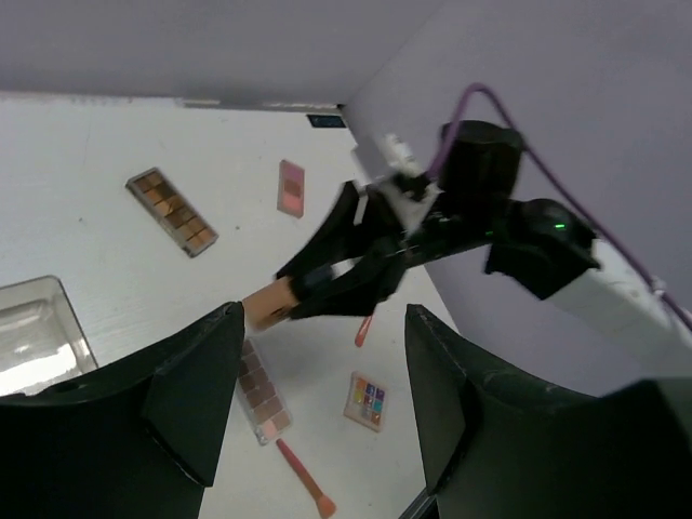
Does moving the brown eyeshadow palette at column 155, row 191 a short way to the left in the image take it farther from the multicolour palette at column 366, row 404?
yes
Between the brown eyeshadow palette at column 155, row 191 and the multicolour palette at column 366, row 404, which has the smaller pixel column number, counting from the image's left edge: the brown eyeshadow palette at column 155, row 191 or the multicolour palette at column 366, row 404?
the brown eyeshadow palette
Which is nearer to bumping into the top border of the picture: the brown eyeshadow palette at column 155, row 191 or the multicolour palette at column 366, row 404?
the brown eyeshadow palette
